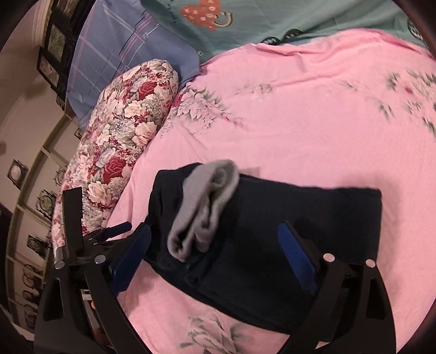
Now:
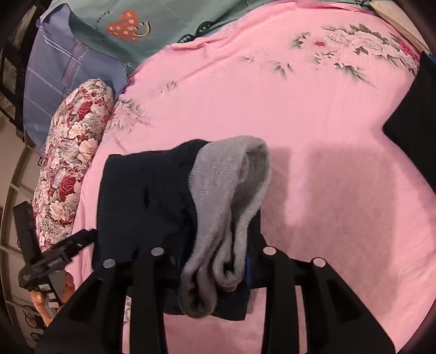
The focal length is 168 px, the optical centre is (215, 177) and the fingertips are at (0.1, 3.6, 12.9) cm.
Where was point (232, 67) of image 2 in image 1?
[337, 91]
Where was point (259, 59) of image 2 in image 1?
[362, 90]
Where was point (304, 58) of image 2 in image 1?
[399, 103]
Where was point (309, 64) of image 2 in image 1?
[404, 112]
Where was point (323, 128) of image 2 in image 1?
[417, 182]
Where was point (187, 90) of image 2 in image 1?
[287, 99]
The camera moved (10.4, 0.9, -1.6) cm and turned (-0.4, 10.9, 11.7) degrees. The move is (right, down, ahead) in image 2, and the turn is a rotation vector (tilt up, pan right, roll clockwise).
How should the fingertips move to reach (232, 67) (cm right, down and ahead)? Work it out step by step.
In image 1: (337, 91)
Lens distortion: too large to triangulate
Depth ≈ 25.0 cm
Right of the camera ≈ 3.0 cm
Down from the camera ≈ -19.3 cm
Offset = (right, down, depth) − fingertips = (3.0, -19.3, 25.0) − (0.1, 3.6, 12.9) = (2.9, -22.9, 12.1) cm
Would closing now pinch that exact spot? no
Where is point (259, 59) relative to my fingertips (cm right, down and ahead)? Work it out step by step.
In image 1: (362, 90)
Lens distortion: too large to triangulate
Depth ≈ 22.7 cm
Right of the camera ≈ 7.4 cm
Down from the camera ≈ -20.1 cm
Offset = (right, down, depth) − fingertips = (7.4, -20.1, 22.7) − (0.1, 3.6, 12.9) = (7.3, -23.7, 9.8) cm
Would closing now pinch that exact spot? no
